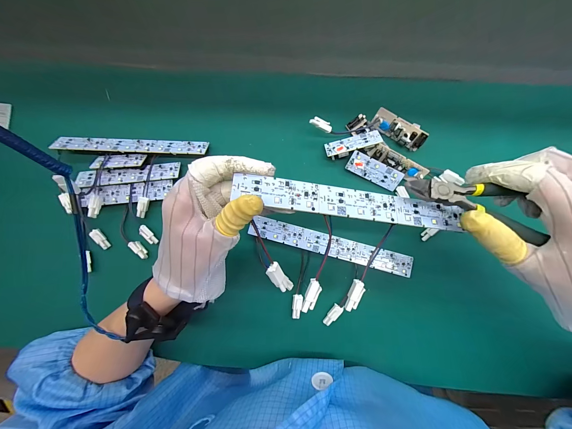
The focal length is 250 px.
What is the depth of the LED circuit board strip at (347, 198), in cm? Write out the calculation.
Edges: (231, 187), (459, 218)
True span ≈ 17.6 cm
Span in pixels = sqrt((459 - 231)^2 + (218 - 187)^2) = 230 px
Distance = focal length * true span / span in pixels = 250 * 17.6 / 230 = 19.1 cm
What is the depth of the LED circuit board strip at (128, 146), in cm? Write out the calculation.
Edges: (51, 143), (207, 149)
True span ≈ 19.6 cm
Span in pixels = sqrt((207 - 51)^2 + (149 - 143)^2) = 156 px
Distance = focal length * true span / span in pixels = 250 * 19.6 / 156 = 31.4 cm
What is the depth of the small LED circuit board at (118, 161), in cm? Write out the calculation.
Edges: (91, 163), (145, 159)
True span ≈ 6.7 cm
Span in pixels = sqrt((145 - 91)^2 + (163 - 159)^2) = 54 px
Distance = focal length * true span / span in pixels = 250 * 6.7 / 54 = 31.0 cm
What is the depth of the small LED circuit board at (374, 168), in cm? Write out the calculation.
Edges: (349, 158), (399, 184)
True span ≈ 6.6 cm
Span in pixels = sqrt((399 - 349)^2 + (184 - 158)^2) = 56 px
Distance = focal length * true span / span in pixels = 250 * 6.6 / 56 = 29.5 cm
